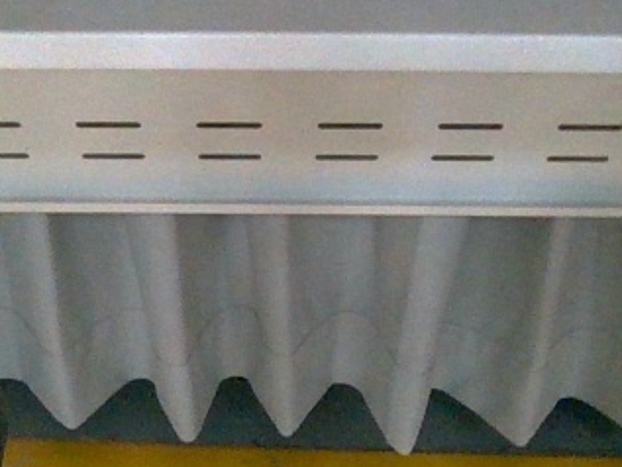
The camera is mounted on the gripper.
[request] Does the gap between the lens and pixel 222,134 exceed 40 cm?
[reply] Yes
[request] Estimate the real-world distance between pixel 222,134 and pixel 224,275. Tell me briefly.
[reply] The distance is about 19.4 cm.
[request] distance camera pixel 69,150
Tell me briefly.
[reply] It's roughly 53.9 cm from the lens.
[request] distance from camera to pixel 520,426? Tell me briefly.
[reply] Its depth is about 77.0 cm.
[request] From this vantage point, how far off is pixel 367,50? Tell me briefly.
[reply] The depth is 36.4 cm.
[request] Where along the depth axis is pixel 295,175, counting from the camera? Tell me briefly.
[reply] Maybe 58.3 cm.
